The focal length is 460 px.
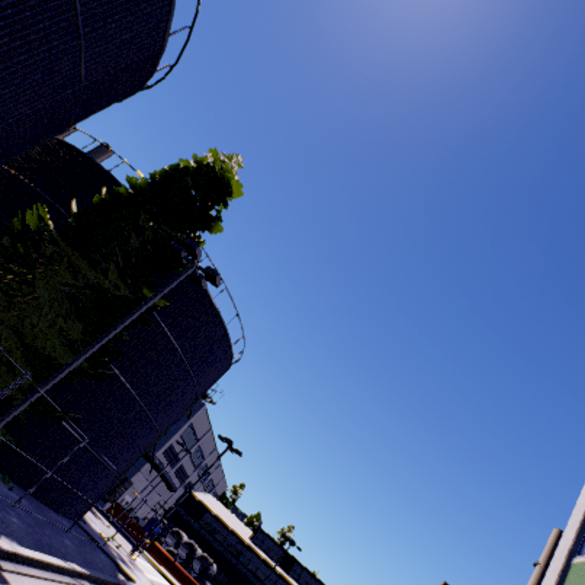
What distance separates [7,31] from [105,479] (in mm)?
20777

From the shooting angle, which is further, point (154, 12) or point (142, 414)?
point (142, 414)

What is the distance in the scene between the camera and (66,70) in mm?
12377

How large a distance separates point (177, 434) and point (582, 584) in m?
44.8

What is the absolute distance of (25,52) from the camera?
36.1 ft

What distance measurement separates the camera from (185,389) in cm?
2574

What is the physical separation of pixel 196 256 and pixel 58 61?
7.15 m

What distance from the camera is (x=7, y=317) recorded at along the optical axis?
50.6 ft

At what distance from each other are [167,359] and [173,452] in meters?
35.6

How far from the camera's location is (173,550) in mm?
47300

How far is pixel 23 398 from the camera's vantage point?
14.2 meters

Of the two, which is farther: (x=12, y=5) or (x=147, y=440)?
(x=147, y=440)

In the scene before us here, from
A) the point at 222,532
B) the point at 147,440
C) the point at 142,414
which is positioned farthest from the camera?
the point at 222,532

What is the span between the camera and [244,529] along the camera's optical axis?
202ft

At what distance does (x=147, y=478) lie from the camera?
172 feet

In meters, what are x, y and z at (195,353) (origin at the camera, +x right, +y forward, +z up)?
(-5.31, 25.12, -3.45)

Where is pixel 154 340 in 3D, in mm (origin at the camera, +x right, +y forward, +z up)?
(-6835, 22907, -2496)

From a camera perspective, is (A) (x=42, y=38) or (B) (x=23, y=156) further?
(B) (x=23, y=156)

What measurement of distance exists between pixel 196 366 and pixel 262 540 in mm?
41425

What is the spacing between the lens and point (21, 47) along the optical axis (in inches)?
426

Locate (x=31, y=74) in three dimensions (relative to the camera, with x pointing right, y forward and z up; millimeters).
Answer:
(-6217, 11550, 5095)

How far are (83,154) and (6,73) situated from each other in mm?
13458

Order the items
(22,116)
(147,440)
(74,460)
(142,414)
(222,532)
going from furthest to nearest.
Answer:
(222,532), (147,440), (142,414), (74,460), (22,116)
